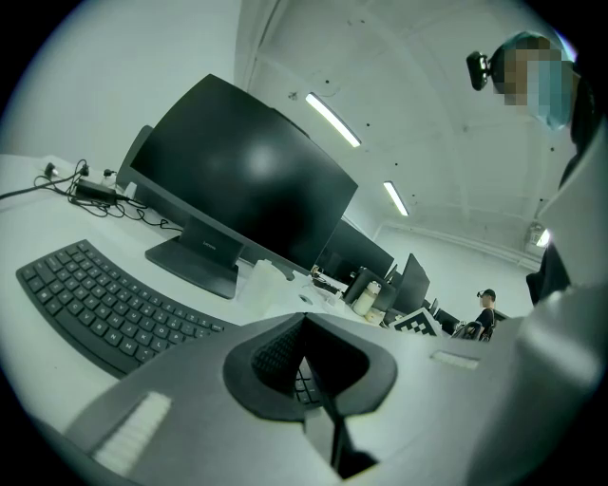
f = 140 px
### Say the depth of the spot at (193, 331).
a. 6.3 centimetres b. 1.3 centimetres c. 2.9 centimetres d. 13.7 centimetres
d

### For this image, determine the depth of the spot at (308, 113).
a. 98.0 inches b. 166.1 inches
a

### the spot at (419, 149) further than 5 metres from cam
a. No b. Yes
a

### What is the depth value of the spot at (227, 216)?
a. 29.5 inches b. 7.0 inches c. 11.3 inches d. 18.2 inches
c

